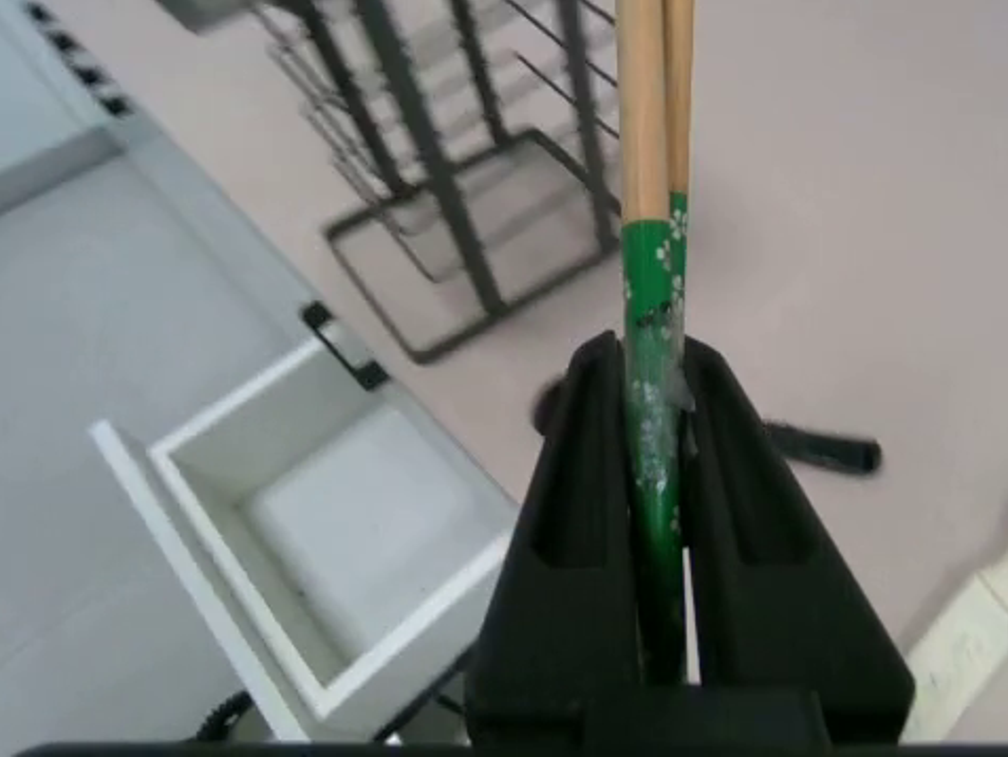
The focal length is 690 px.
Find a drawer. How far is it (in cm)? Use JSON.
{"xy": [328, 517], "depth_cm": 75.4}
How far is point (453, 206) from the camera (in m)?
0.291
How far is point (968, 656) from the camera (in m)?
0.269
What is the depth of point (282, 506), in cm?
76.4
